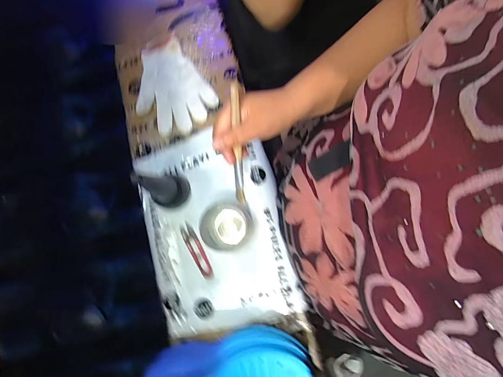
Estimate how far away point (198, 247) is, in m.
0.52
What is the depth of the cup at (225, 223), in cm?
50.5
